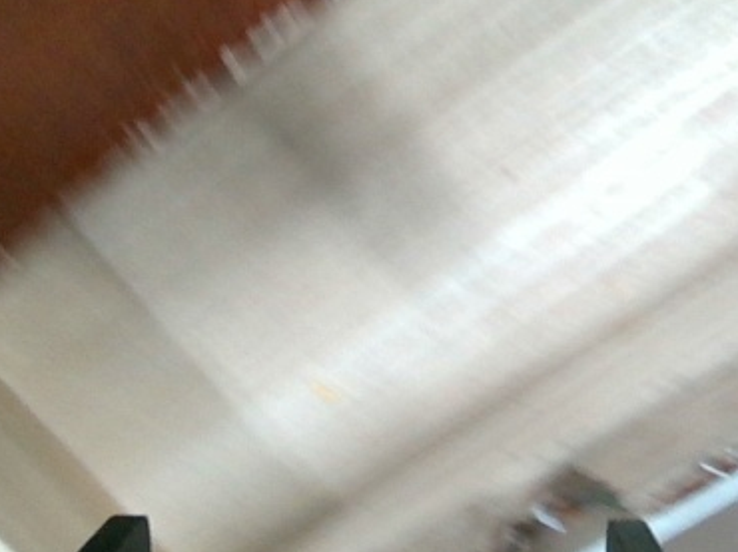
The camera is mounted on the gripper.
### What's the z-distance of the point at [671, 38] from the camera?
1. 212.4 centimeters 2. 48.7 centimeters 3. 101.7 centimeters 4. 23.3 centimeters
4

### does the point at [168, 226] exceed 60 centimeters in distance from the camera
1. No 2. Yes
1

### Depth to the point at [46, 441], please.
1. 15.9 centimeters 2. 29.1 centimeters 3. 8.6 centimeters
2

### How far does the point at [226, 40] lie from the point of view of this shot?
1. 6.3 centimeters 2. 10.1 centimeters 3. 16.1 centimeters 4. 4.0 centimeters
3

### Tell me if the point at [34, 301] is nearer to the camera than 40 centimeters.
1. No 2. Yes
2

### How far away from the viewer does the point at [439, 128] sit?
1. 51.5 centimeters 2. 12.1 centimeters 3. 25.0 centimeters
3

